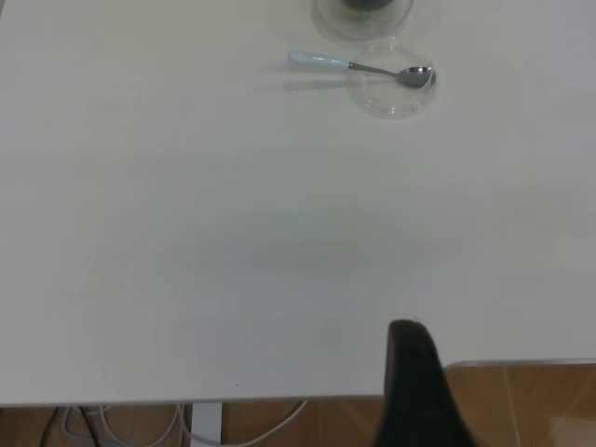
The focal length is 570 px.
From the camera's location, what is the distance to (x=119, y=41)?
23.88 inches

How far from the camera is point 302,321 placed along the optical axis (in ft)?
1.579

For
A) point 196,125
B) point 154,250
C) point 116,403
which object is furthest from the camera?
point 196,125

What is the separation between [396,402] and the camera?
91 millimetres

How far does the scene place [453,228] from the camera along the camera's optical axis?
1.690 feet

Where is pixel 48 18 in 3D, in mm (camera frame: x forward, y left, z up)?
(620, 275, 229)

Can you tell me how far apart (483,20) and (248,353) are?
0.428 meters

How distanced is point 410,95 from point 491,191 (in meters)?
0.127

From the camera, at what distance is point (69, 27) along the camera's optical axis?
0.615m

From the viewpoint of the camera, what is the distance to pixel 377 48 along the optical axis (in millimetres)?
598

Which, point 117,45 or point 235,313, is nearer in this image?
point 235,313

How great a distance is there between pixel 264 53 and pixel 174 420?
3.110 ft

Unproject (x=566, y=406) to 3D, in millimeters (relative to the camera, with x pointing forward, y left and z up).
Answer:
(1272, -578, -390)

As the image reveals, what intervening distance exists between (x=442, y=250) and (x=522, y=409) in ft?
3.033

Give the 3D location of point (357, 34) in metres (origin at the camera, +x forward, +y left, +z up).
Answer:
(0.606, -0.056, 0.207)

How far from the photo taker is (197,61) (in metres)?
0.595

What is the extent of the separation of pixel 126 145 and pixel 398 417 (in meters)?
0.514

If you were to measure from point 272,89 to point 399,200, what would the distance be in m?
0.175

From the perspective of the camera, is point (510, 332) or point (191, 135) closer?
point (510, 332)

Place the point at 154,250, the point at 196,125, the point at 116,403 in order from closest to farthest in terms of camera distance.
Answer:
the point at 116,403 < the point at 154,250 < the point at 196,125

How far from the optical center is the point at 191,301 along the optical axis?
0.489 m

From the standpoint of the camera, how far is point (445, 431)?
0.084 m

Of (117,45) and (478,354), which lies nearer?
(478,354)
